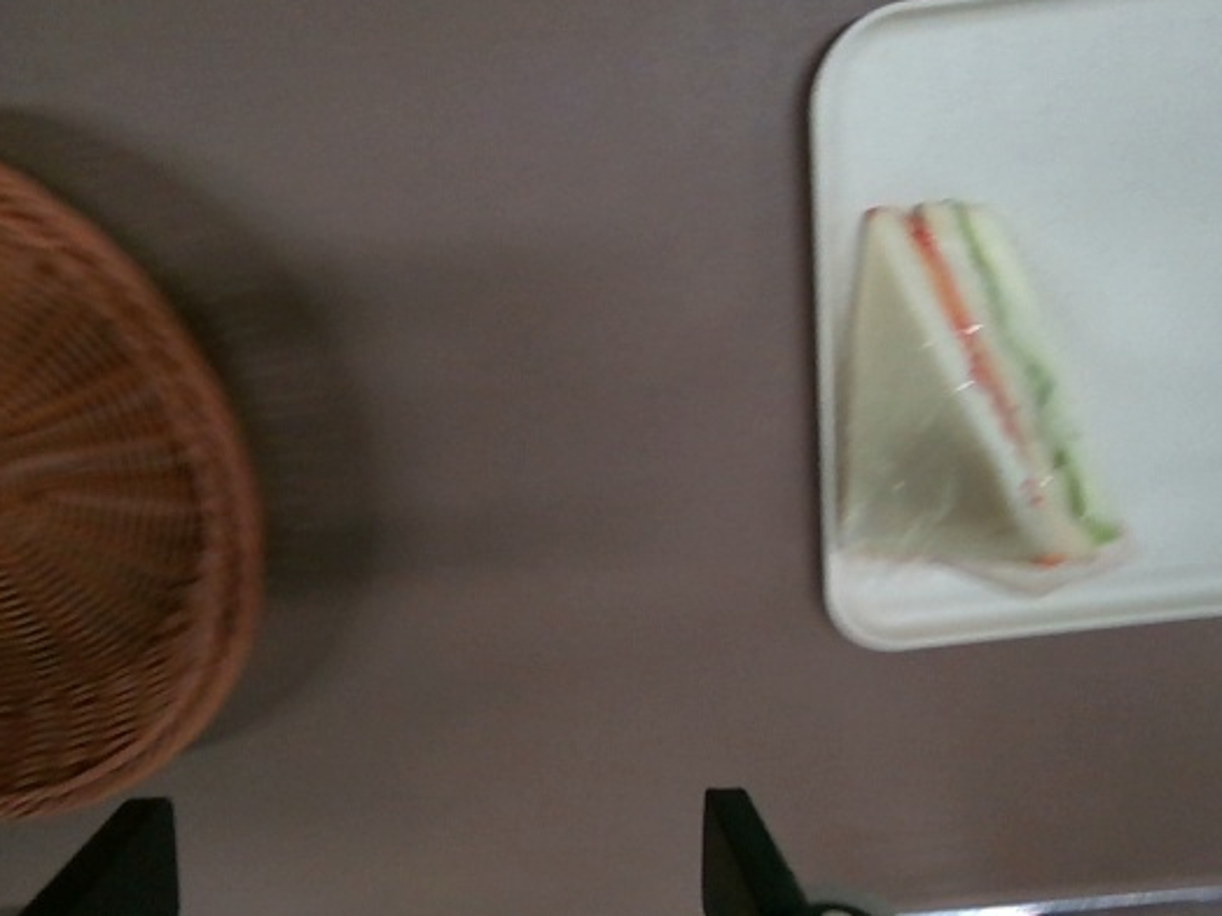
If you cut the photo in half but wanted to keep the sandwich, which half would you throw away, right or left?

Left

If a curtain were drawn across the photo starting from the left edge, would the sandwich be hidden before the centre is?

No

